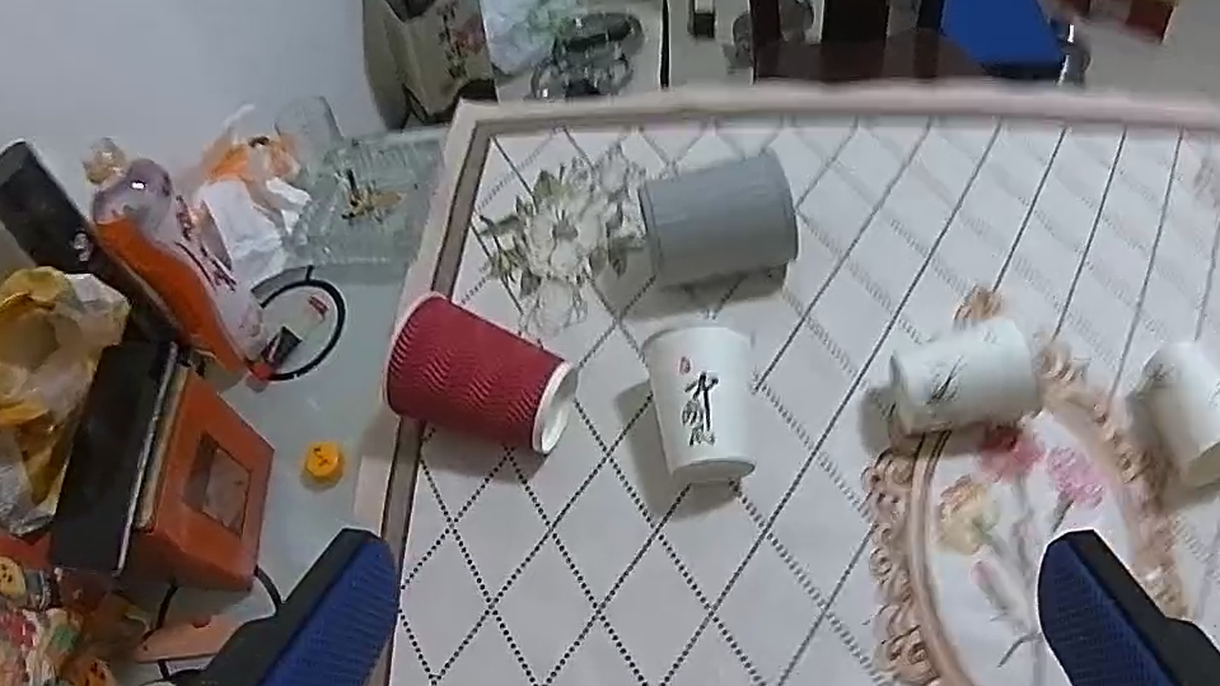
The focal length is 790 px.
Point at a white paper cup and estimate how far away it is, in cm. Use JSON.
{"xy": [696, 365], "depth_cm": 47.5}
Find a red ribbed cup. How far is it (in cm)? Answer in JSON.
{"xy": [470, 377], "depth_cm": 47.0}
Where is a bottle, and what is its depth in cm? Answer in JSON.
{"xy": [145, 222], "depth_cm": 42.8}
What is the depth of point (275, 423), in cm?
53.5
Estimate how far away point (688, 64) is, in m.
1.871
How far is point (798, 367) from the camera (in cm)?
54.5
